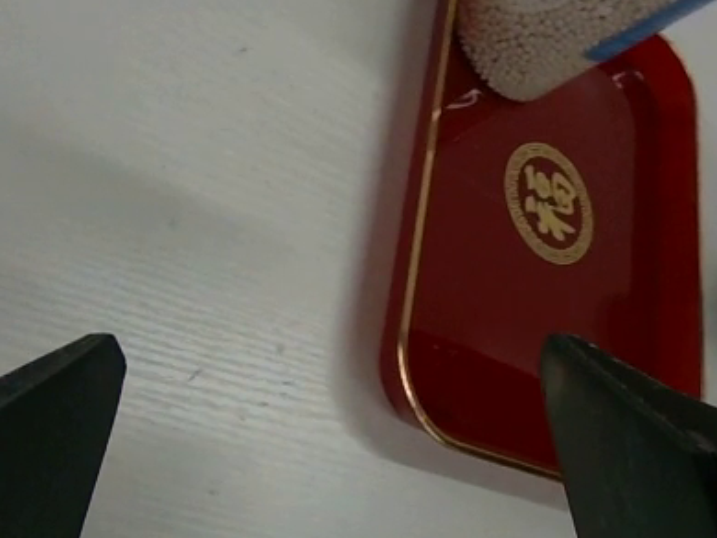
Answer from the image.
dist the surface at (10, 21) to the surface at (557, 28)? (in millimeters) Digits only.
189
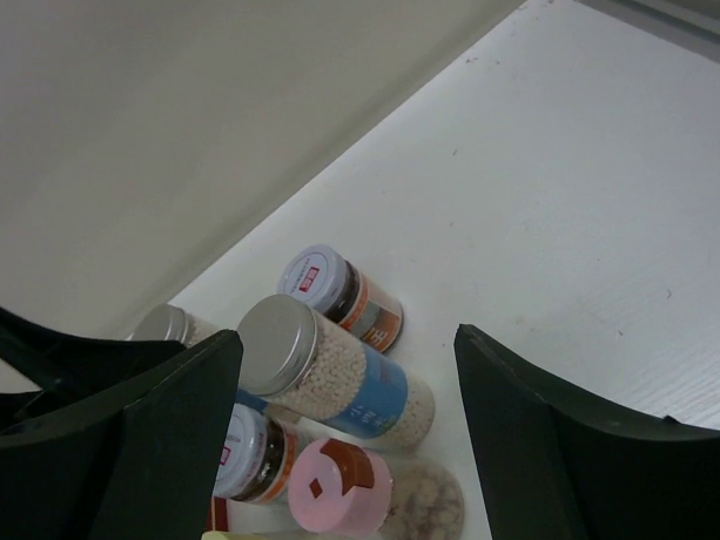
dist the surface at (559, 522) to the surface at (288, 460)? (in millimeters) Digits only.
278
